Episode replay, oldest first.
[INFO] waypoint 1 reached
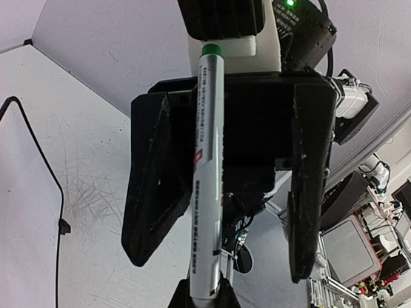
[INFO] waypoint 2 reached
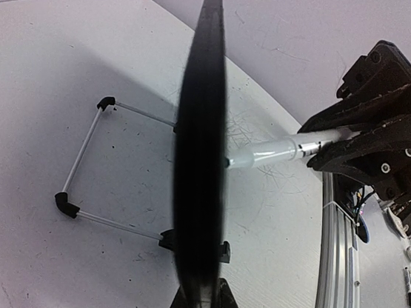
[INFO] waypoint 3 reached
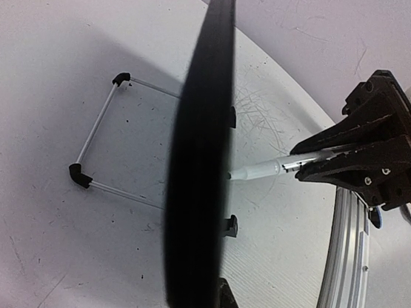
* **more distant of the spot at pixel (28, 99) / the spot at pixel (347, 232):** the spot at pixel (347, 232)
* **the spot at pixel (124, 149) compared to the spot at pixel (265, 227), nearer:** the spot at pixel (124, 149)
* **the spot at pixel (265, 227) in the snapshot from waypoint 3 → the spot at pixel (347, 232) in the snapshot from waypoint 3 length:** 19.6 cm
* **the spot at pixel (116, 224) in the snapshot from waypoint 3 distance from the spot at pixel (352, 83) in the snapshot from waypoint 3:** 69.2 cm
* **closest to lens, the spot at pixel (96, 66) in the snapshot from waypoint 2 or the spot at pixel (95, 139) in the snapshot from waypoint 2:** the spot at pixel (95, 139) in the snapshot from waypoint 2
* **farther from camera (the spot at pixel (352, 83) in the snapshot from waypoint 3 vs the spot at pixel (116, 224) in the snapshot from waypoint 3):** the spot at pixel (352, 83) in the snapshot from waypoint 3
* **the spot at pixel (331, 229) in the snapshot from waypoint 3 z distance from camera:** 37.3 cm
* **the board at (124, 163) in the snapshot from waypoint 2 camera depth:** 26.1 cm
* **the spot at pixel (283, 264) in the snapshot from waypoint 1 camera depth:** 68.1 cm
